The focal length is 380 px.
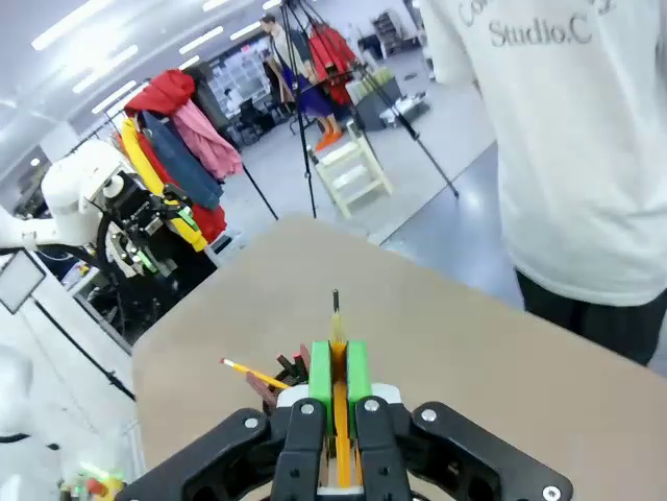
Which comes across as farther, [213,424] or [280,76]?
[280,76]

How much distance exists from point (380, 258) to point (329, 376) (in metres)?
0.57

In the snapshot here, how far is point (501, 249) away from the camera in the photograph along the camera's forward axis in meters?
1.89

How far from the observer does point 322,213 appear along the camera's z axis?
3.18m

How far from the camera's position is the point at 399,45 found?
6147 mm

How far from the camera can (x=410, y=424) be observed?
0.332 feet

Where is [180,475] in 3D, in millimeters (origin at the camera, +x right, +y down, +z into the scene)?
(-38, 53, 79)

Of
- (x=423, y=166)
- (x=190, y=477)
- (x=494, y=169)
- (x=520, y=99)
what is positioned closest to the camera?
(x=190, y=477)

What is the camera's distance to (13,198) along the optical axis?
4.32m

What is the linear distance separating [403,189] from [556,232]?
2453 millimetres

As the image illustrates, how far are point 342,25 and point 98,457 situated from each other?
22.260 feet

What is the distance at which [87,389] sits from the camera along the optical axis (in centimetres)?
161.9

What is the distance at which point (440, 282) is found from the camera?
1.873 ft

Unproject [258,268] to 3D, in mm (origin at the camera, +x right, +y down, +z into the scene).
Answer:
(-180, 19, 902)

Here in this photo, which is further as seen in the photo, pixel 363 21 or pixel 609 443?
pixel 363 21

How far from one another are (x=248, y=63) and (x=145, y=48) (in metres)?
1.78

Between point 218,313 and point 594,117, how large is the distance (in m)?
0.81

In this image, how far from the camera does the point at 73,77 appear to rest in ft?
12.04

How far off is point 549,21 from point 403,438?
460 millimetres

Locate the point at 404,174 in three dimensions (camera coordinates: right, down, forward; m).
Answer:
(0.591, -0.712, 3.052)

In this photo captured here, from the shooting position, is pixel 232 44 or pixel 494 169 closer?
pixel 494 169

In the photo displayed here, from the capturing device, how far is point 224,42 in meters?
5.37

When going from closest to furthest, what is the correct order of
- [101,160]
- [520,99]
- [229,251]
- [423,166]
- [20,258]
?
[520,99]
[101,160]
[20,258]
[423,166]
[229,251]
